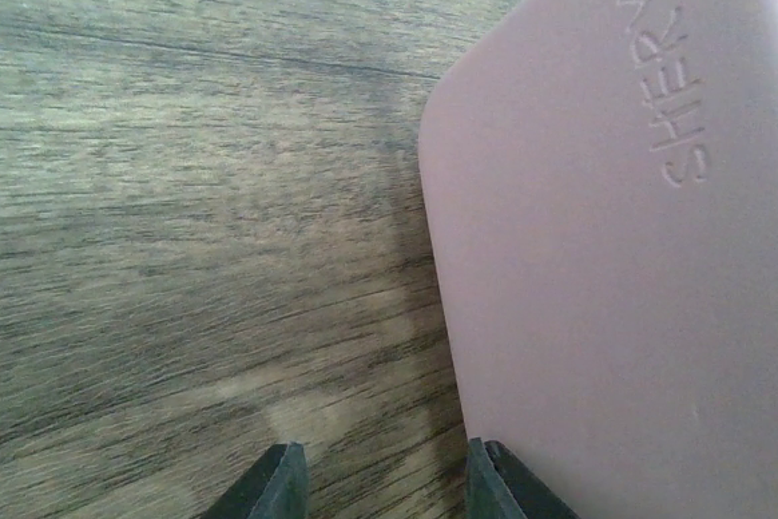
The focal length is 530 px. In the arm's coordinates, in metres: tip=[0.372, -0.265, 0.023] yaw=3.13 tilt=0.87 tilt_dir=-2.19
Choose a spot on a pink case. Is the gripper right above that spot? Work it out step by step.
Pink case: at (614, 157)
Going straight down, the gripper lands at: (348, 467)
Gap right in the image ≈ 0.004 m
Gap up in the image ≈ 0.043 m
Image right, in the arm's axes = (cos(yaw), sin(yaw)) = (cos(3.13), sin(3.13)) = (-1.000, 0.012)
Image up, in the arm's axes = (-sin(yaw), cos(yaw)) = (-0.012, -1.000)
Move = gap right × image right + gap up × image up = 0.004 × (-1.000, 0.012) + 0.043 × (-0.012, -1.000) = (-0.005, -0.043) m
Goal = tip + move = (0.372, -0.265) + (-0.005, -0.043) = (0.367, -0.308) m
Distance to move = √((-0.005)² + (-0.043)²) = 0.043 m
Lined up (within 0.02 m)? 0.043 ≥ 0.02, so no
